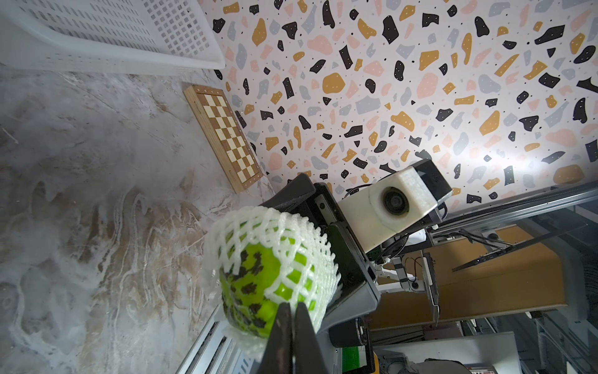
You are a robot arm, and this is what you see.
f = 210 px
Q1. What move in the plane perpendicular to the gripper's axis makes the tool tip face the green custard apple near 255,288 head-on? [centimeters] A rough figure will do.
A1. left: 2, then up: 0

Q2. Give the depth of the green custard apple near 255,288 relative to the camera. [centimeters] A rough figure will do. Leave out the unit.
A2. 10

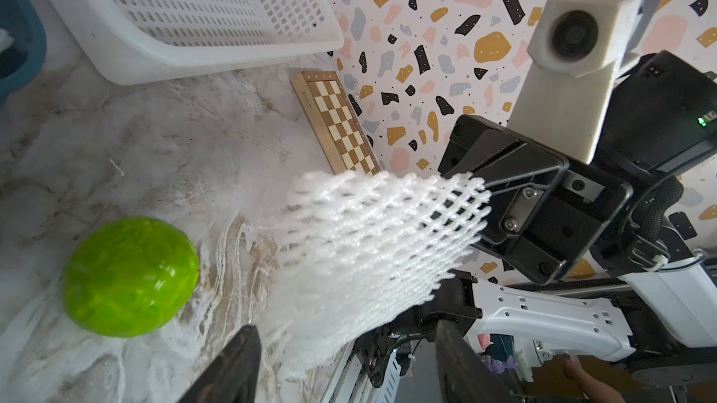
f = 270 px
Q3. Give the depth of the custard apple relative to the camera. [centimeters] A rough figure will do. Leave out the unit.
A3. 16

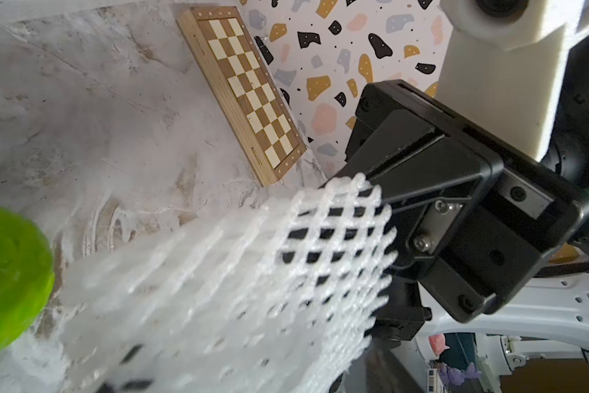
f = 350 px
Q4. Give the depth of the chessboard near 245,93 relative to the camera. [centimeters] A rough figure will do. Leave out the unit.
A4. 47

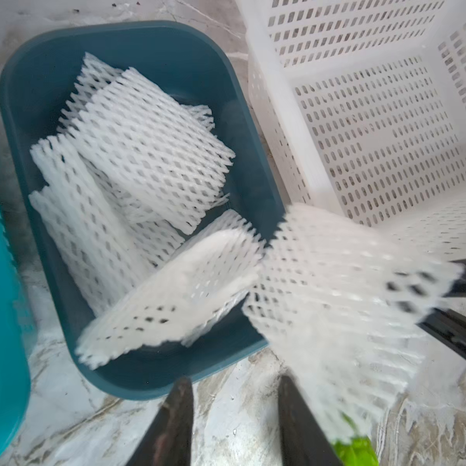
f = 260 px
Q5. Give the depth of the blue tub near 119,375 relative to the camera. [centimeters] A rough figure will do. Leave out the unit.
A5. 17

